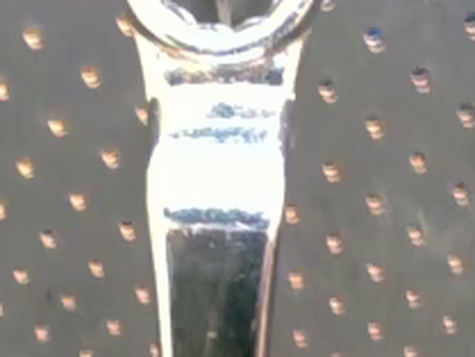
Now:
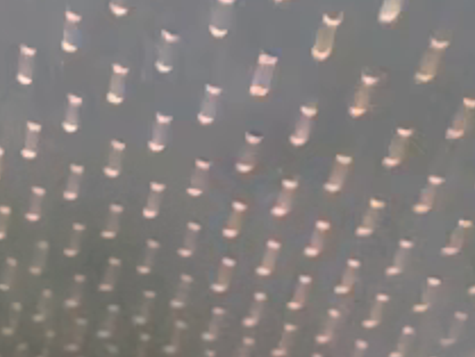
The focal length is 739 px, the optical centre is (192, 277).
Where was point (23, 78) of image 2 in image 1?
out of view
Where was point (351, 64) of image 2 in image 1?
out of view
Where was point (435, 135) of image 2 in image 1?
out of view
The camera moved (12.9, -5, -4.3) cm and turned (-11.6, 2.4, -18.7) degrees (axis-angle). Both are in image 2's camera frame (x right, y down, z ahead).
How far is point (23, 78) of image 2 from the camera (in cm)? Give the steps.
Same point in image 1: out of view, so can't triangulate
Depth by eye: about 19.9 cm
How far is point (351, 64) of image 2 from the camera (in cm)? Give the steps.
Same point in image 1: out of view, so can't triangulate
Depth by eye: about 17.5 cm
